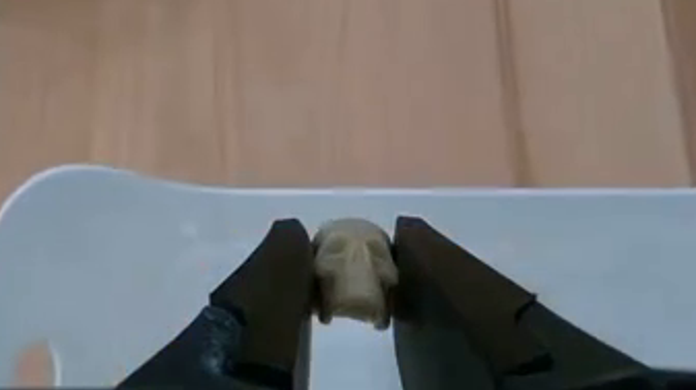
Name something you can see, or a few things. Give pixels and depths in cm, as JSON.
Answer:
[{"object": "tan skull", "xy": [350, 273], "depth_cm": 9.5}]

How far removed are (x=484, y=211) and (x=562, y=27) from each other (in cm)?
6.2

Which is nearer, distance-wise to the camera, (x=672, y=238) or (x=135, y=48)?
(x=672, y=238)

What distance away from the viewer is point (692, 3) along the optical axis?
0.204 meters

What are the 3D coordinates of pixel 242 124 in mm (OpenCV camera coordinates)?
(-36, -24, 221)

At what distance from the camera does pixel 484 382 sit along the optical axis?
0.209 ft

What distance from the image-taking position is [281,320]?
0.072 metres

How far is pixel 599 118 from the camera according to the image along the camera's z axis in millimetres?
203

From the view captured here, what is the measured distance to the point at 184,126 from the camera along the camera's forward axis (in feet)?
0.738

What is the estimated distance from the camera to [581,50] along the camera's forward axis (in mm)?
207

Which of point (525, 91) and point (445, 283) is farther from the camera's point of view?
point (525, 91)

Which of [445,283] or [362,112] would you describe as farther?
[362,112]

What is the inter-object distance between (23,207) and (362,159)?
104mm

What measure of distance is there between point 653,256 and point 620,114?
0.041m

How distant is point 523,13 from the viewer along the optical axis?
0.212m

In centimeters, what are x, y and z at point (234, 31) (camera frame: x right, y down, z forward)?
(-4.0, -5.7, 22.8)

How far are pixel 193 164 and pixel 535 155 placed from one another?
10.9 centimetres

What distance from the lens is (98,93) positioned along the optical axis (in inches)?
9.17
